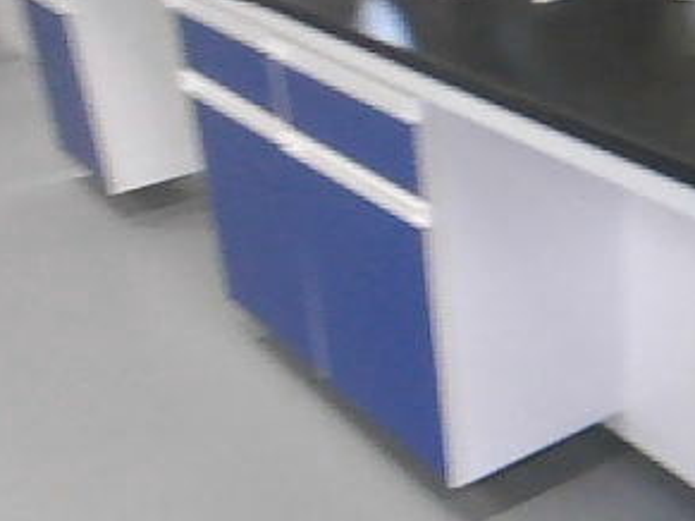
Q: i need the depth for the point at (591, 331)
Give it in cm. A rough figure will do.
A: approximately 170 cm
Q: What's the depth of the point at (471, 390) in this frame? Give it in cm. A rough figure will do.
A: approximately 162 cm
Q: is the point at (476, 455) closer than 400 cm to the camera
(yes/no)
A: yes
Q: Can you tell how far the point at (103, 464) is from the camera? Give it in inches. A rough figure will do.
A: approximately 78 in
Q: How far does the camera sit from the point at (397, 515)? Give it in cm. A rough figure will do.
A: approximately 176 cm
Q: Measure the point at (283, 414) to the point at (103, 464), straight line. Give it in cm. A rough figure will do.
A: approximately 30 cm
